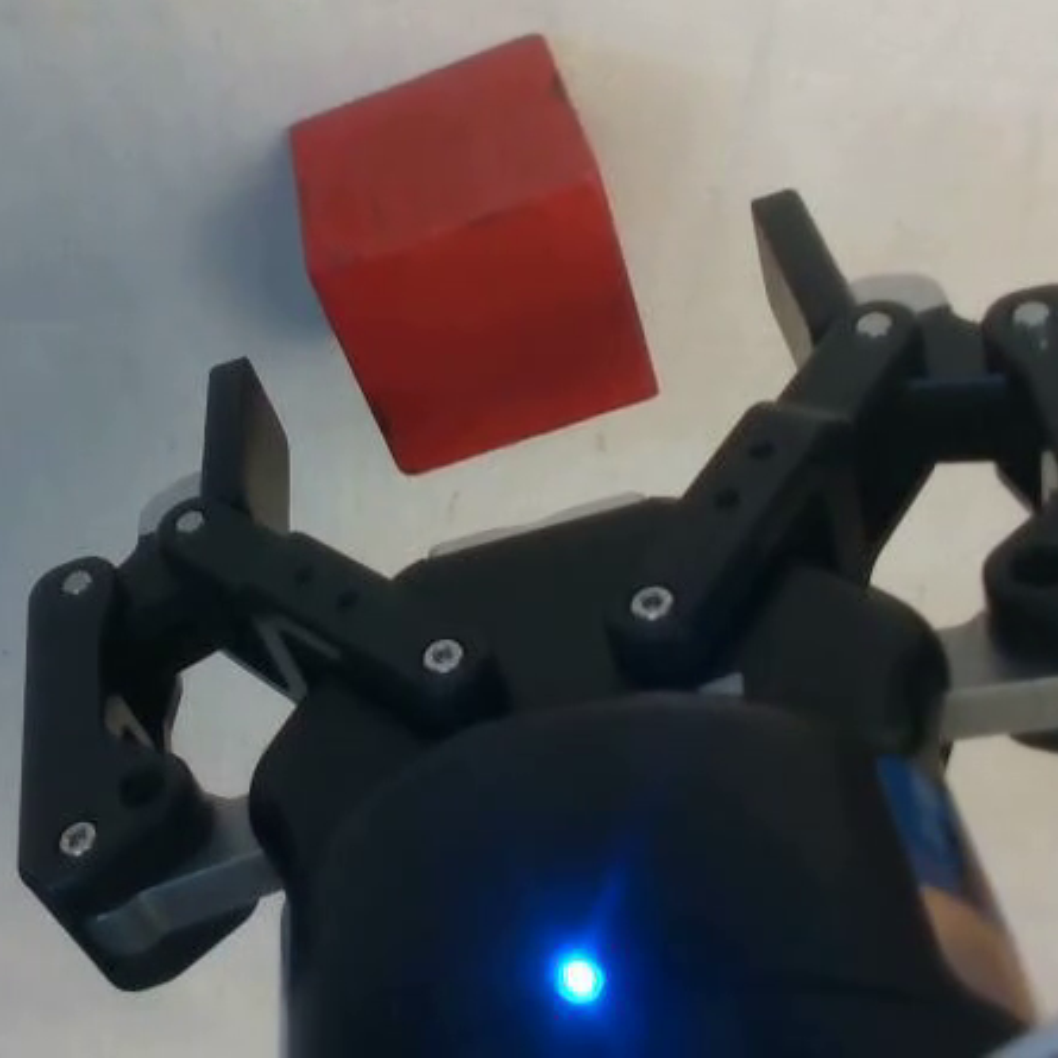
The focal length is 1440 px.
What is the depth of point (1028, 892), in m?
0.479
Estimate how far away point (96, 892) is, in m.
0.147
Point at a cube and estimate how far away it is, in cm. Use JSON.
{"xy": [469, 250], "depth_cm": 23.1}
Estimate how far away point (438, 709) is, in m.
0.134
